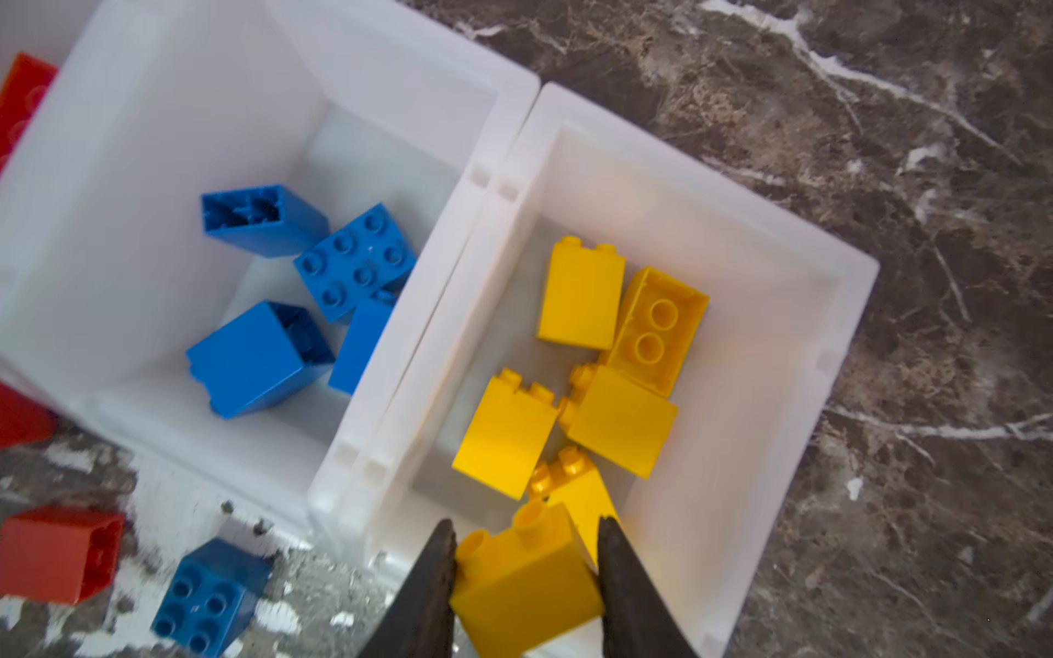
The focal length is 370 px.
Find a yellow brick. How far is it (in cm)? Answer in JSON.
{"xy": [524, 588], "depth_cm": 8.1}
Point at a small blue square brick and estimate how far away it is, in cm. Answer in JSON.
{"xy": [265, 355], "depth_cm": 15.2}
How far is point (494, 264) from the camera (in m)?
0.112
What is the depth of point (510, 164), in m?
0.114
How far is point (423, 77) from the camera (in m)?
0.127
